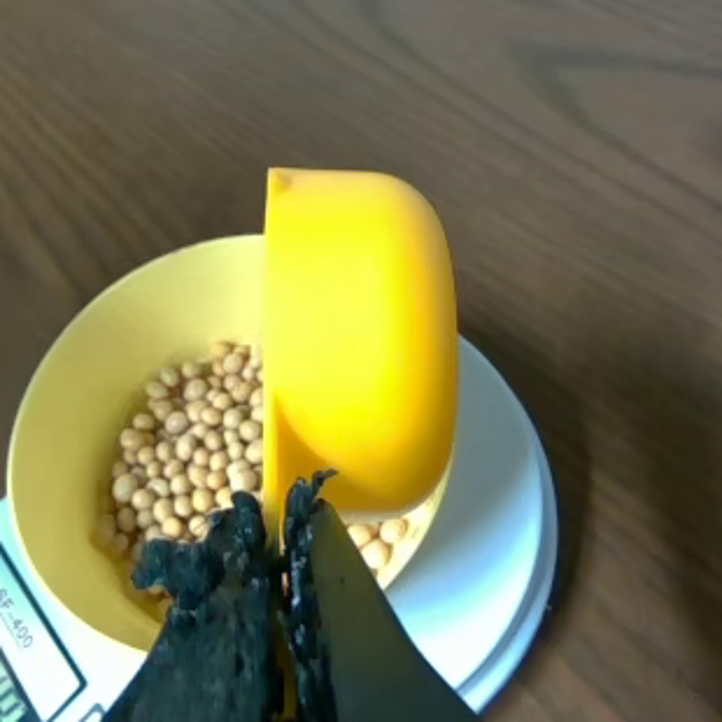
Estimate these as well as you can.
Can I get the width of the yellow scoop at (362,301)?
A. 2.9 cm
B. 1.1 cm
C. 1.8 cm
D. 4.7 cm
A
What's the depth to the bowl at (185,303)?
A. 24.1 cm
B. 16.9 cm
A
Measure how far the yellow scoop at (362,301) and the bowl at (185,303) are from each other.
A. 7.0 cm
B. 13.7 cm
B
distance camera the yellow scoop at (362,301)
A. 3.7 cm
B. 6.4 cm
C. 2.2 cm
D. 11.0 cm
D
